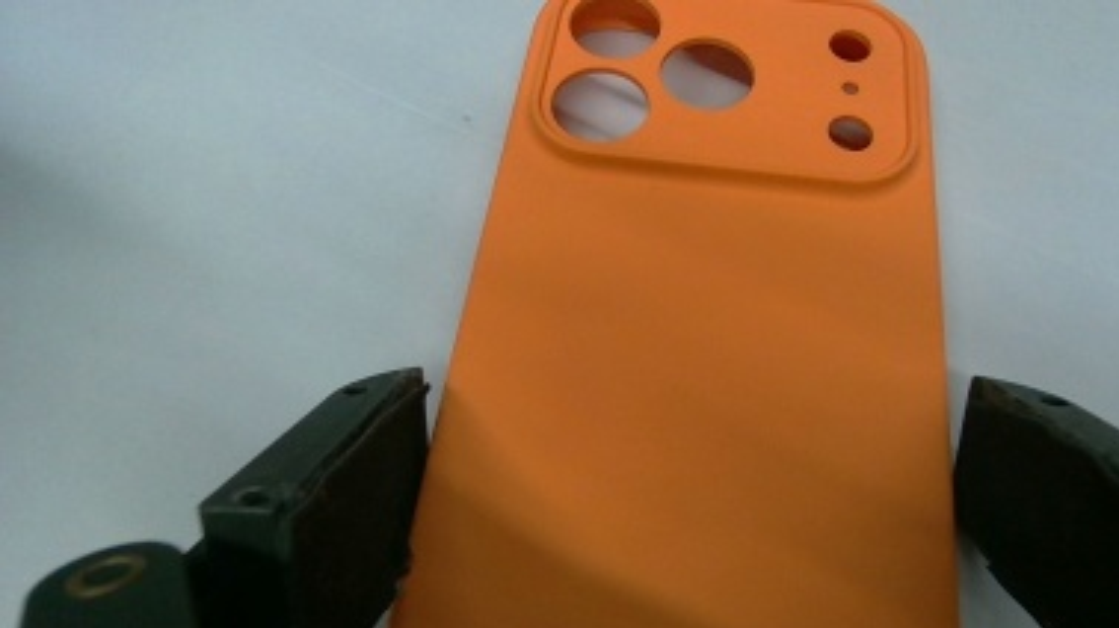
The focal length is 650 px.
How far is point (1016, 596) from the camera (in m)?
0.074
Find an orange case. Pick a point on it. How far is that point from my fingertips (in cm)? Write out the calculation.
Where the fingertips would meet: at (678, 393), depth ≈ 11.2 cm
Orange case: at (685, 525), depth ≈ 8.0 cm
Ahead = object depth - fingertip depth = 8.0 - 11.2 = -3.2 cm
Right of the fingertips ≈ -0.2 cm
Down from the fingertips ≈ 1.5 cm
Distance = sqrt(ahead^2 + right^2 + down^2) = sqrt((-3.2)^2 + (-0.2)^2 + 1.5^2) = 3.5 cm
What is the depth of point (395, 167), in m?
0.125
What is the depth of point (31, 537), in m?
0.100
